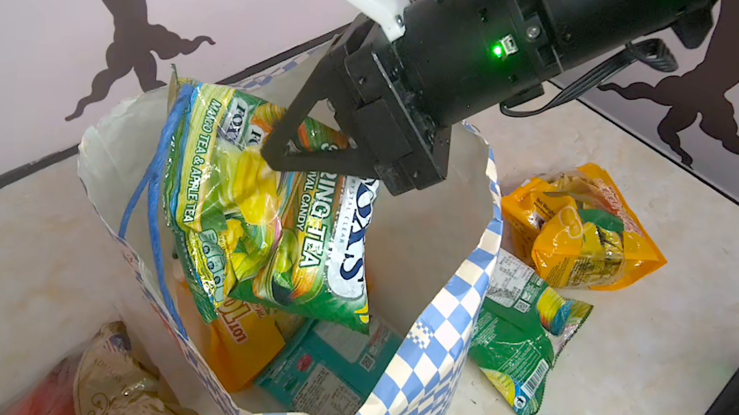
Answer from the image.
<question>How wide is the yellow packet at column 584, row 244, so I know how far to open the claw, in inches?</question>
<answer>5.2</answer>
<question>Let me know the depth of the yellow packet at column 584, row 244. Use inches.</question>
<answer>19.3</answer>
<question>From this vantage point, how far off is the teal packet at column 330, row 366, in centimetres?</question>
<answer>45.5</answer>
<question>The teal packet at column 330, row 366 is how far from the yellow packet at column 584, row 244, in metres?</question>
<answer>0.298</answer>
